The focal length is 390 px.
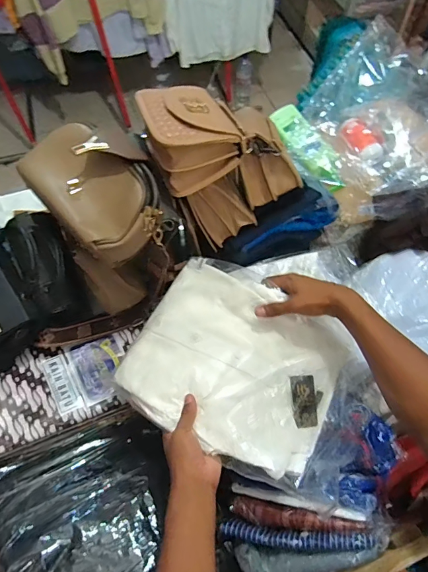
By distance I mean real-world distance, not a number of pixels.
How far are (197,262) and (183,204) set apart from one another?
101 mm

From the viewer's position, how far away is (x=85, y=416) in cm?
66.3

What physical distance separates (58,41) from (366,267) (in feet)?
5.82

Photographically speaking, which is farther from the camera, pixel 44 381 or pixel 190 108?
pixel 44 381

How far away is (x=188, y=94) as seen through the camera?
2.050 feet

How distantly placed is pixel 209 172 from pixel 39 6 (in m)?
1.52

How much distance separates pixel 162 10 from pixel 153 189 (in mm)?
1603

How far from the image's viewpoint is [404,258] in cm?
76.0

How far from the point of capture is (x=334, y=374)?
2.027 ft

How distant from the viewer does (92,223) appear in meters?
0.56

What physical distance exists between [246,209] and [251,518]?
493mm

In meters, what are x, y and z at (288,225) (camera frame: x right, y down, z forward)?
(0.137, -0.107, 0.703)

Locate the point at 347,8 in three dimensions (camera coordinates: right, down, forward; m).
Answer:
(0.715, -1.470, 2.106)

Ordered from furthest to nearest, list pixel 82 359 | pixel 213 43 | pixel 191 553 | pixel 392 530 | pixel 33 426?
pixel 213 43
pixel 82 359
pixel 33 426
pixel 392 530
pixel 191 553

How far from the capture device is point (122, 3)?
5.658 ft

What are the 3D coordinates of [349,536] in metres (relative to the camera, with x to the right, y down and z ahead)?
(0.187, 0.346, 0.509)

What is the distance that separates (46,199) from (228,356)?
349mm

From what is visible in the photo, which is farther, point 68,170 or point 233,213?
point 233,213

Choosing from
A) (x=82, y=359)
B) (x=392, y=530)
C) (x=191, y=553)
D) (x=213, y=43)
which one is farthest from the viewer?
(x=213, y=43)

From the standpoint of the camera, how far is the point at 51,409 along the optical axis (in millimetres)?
659

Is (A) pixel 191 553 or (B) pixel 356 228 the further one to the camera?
(B) pixel 356 228

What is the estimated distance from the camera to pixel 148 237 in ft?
1.89

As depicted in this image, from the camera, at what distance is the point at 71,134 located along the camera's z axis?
1.997 ft
